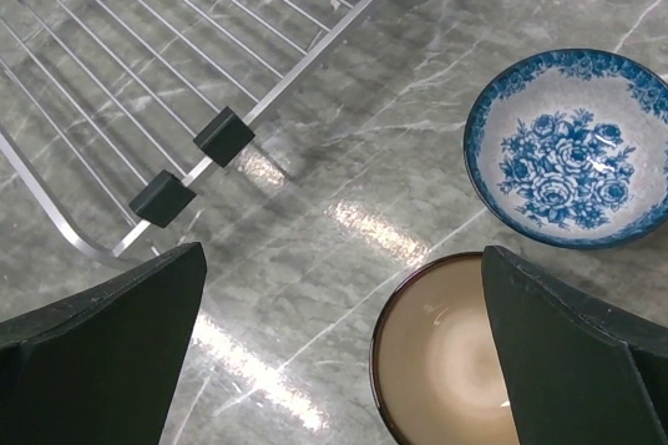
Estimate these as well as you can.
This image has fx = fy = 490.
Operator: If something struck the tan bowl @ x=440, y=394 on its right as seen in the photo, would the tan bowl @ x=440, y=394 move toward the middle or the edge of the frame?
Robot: the middle
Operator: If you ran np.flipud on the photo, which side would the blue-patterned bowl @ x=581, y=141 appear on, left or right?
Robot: right
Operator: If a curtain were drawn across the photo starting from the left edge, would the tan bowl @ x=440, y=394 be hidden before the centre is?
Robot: no
